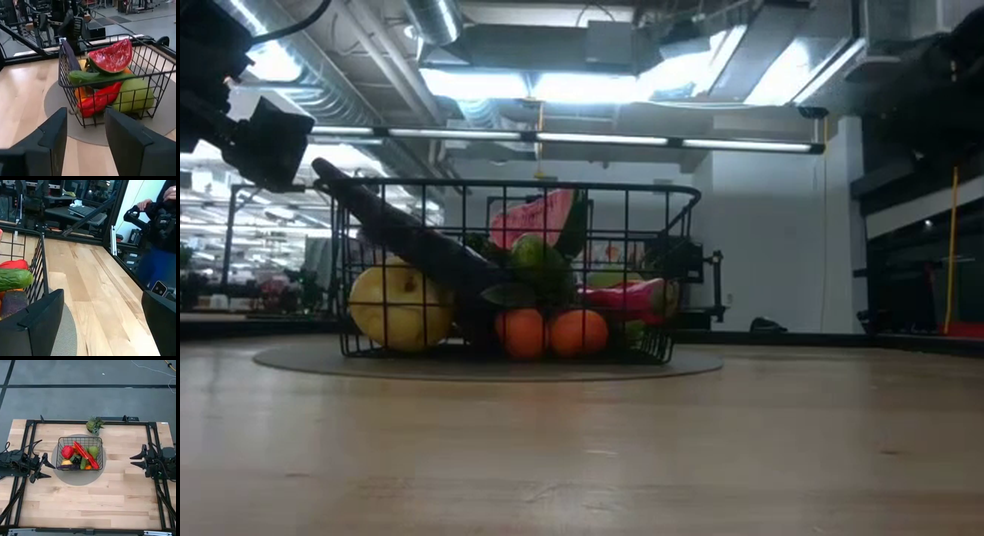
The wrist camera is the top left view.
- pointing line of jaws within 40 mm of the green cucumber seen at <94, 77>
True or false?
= False.
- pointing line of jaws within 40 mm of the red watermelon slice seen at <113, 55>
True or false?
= False.
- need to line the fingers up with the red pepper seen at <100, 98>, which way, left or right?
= right
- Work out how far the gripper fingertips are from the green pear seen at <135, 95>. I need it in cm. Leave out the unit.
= 25.5
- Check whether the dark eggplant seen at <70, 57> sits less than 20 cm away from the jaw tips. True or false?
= False.
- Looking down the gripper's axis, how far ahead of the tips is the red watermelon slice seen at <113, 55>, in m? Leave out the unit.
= 0.297
